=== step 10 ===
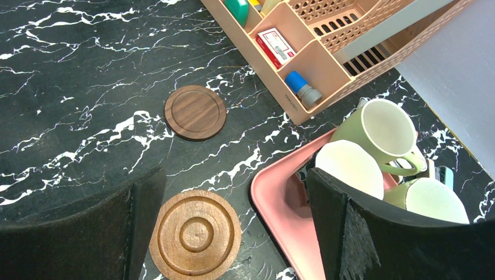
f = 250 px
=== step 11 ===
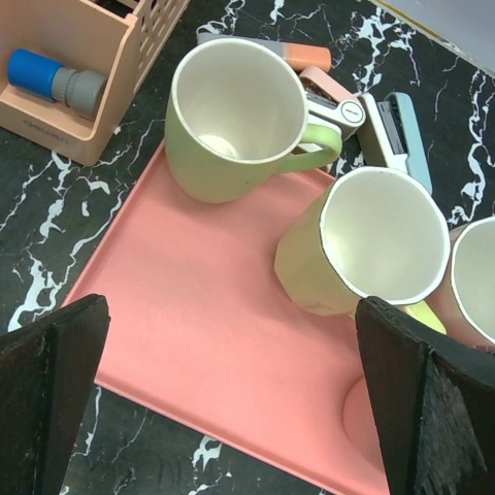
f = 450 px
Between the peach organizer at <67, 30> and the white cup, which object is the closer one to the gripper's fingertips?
white cup
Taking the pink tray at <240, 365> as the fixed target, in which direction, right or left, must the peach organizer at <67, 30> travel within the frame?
right
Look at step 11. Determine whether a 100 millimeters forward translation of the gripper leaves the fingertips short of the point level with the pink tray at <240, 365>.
No.
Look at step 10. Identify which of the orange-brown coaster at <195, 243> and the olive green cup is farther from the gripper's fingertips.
olive green cup
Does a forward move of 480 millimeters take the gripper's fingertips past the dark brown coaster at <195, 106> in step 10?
Yes.
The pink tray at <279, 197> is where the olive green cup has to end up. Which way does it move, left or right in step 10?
left
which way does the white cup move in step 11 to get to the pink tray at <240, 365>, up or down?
down
